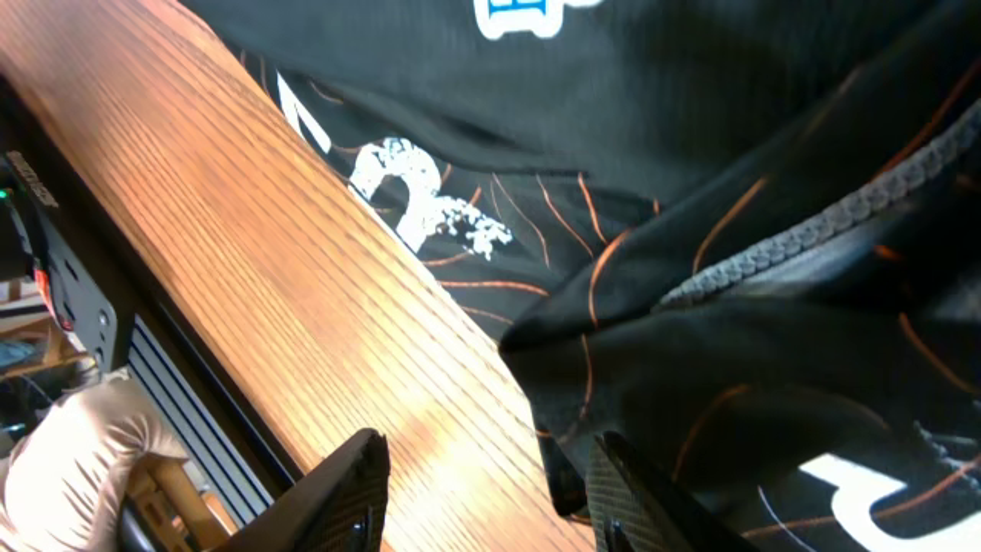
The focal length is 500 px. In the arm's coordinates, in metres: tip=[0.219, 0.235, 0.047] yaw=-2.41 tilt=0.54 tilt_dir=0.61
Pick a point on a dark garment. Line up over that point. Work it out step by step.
Dark garment: pixel (713, 151)
Spot straight below the gripper: (529, 406)
Error right in the image ≈ 0.028 m
Error up in the image ≈ 0.057 m
Image right, in the arm's axes = (cos(yaw), sin(yaw)) = (cos(-2.41), sin(-2.41)) = (-0.744, -0.668)
Image up, in the arm's axes = (-sin(yaw), cos(yaw)) = (0.668, -0.744)
Move = error right · image right + error up · image up = 0.028 · (-0.744, -0.668) + 0.057 · (0.668, -0.744) = (0.017, -0.061) m
Target = tip + move = (0.219, 0.235) + (0.017, -0.061) = (0.236, 0.174) m
Length of the move = √(0.017² + (-0.061)²) = 0.063 m
Lined up before moving (within 0.02 m)? 0.063 ≥ 0.02, so no
